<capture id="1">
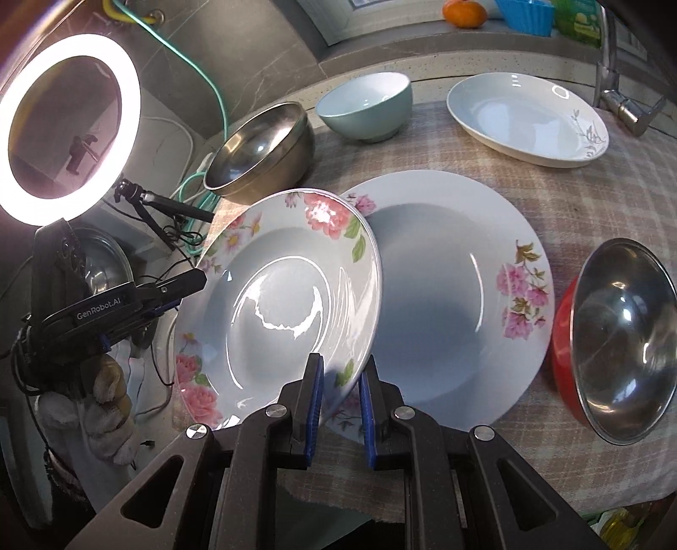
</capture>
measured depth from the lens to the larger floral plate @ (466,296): 6.3 in
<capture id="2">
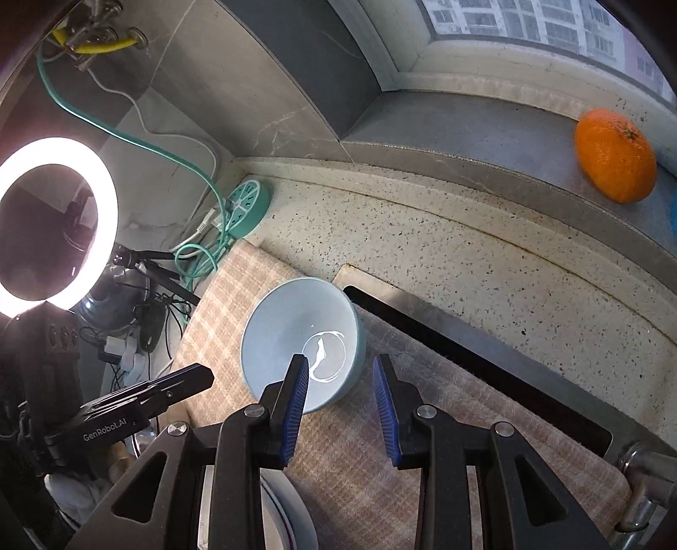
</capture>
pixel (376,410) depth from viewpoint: 8.0 in
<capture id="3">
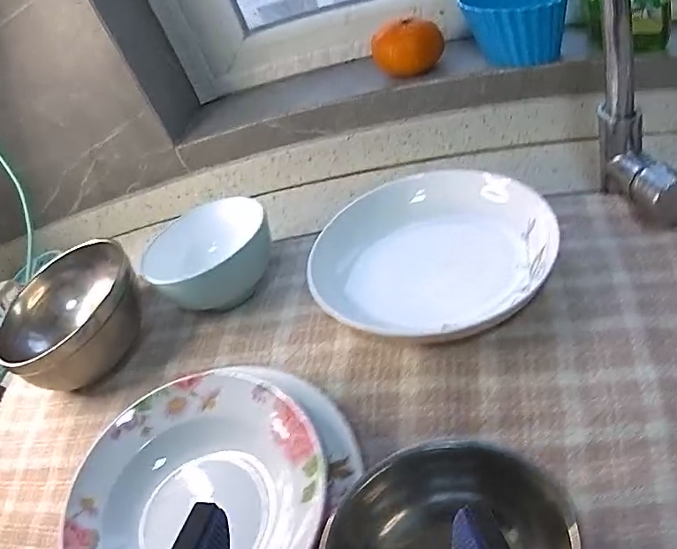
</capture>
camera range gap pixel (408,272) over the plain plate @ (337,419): 4.0 in
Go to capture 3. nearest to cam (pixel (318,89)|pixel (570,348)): pixel (570,348)
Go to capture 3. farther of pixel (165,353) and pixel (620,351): pixel (165,353)
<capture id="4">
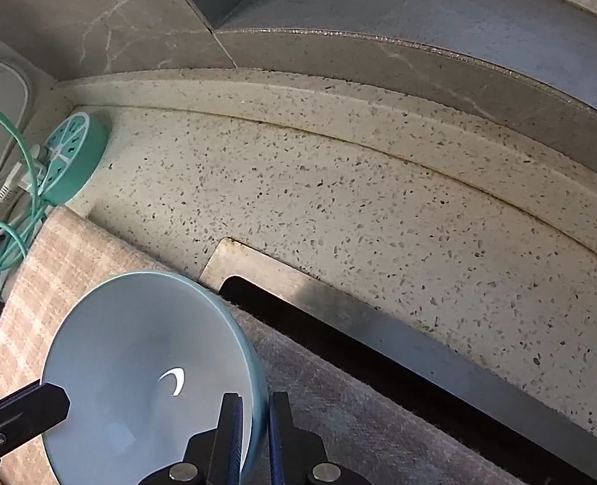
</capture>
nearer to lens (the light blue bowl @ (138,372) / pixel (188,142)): the light blue bowl @ (138,372)
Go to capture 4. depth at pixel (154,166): 11.7 in
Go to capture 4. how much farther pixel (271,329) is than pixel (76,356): 1.7 in
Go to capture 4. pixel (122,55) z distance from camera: 10.8 in
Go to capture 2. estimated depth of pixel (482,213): 8.3 in
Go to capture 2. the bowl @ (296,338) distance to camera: 9.0 in
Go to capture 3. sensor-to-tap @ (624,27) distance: 12.5 in
